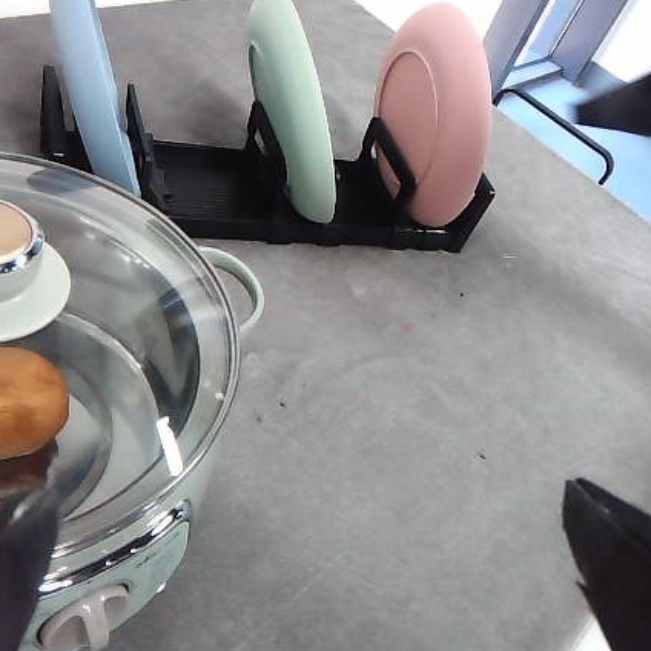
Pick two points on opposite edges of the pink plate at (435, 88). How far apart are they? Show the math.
Real span ≈ 19.1 cm
Edges: (432, 5), (432, 224)
Apparent span = 224 - 5 = 219 px
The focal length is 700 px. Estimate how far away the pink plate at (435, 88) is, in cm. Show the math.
Depth = focal length × real span / apparent span = 700 × 19.1 / 219 = 61.1 cm
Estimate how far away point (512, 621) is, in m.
0.466
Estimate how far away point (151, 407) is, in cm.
42.4
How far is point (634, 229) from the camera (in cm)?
89.4
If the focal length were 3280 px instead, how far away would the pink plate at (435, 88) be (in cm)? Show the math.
Depth = focal length × real span / apparent span = 3280 × 19.1 / 219 = 286.1 cm
